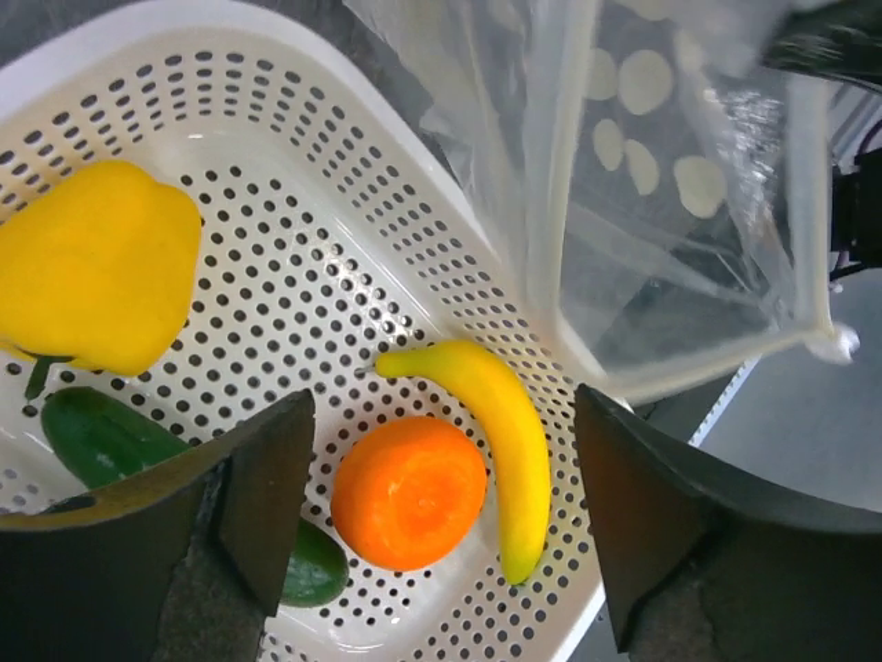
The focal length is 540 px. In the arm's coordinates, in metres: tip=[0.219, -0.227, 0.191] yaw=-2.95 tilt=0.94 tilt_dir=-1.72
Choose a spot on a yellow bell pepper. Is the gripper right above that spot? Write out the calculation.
Yellow bell pepper: pixel (99, 254)
Where the gripper would land: (318, 362)
Offset right in the image ≈ -0.096 m
Offset up in the image ≈ 0.048 m
Image right, in the arm's axes = (cos(yaw), sin(yaw)) = (cos(-2.95), sin(-2.95)) = (-0.982, -0.190)
Image up, in the arm's axes = (-sin(yaw), cos(yaw)) = (0.190, -0.982)
Move = offset right × image right + offset up × image up = -0.096 × (-0.982, -0.190) + 0.048 × (0.190, -0.982) = (0.103, -0.029) m
New position = tip + move = (0.219, -0.227) + (0.103, -0.029) = (0.322, -0.256) m
Length of the move = √(0.103² + (-0.029)²) = 0.107 m
Lined up (within 0.02 m)? 0.107 ≥ 0.02, so no
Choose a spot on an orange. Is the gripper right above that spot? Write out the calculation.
Orange: pixel (411, 482)
Where the gripper would land: (318, 362)
Offset right in the image ≈ 0.037 m
Offset up in the image ≈ -0.060 m
Image right, in the arm's axes = (cos(yaw), sin(yaw)) = (cos(-2.95), sin(-2.95)) = (-0.982, -0.190)
Image up, in the arm's axes = (-sin(yaw), cos(yaw)) = (0.190, -0.982)
Move = offset right × image right + offset up × image up = 0.037 × (-0.982, -0.190) + (-0.060) × (0.190, -0.982) = (-0.048, 0.052) m
New position = tip + move = (0.219, -0.227) + (-0.048, 0.052) = (0.171, -0.175) m
Length of the move = √((-0.048)² + 0.052²) = 0.071 m
Lined up (within 0.02 m)? 0.071 ≥ 0.02, so no
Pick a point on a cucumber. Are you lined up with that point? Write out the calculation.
Cucumber: pixel (99, 437)
Where the gripper would land: (318, 362)
Offset right in the image ≈ -0.101 m
Offset up in the image ≈ -0.027 m
Image right, in the arm's axes = (cos(yaw), sin(yaw)) = (cos(-2.95), sin(-2.95)) = (-0.982, -0.190)
Image up, in the arm's axes = (-sin(yaw), cos(yaw)) = (0.190, -0.982)
Move = offset right × image right + offset up × image up = -0.101 × (-0.982, -0.190) + (-0.027) × (0.190, -0.982) = (0.094, 0.046) m
New position = tip + move = (0.219, -0.227) + (0.094, 0.046) = (0.313, -0.181) m
Length of the move = √(0.094² + 0.046²) = 0.105 m
Lined up (within 0.02 m)? 0.105 ≥ 0.02, so no
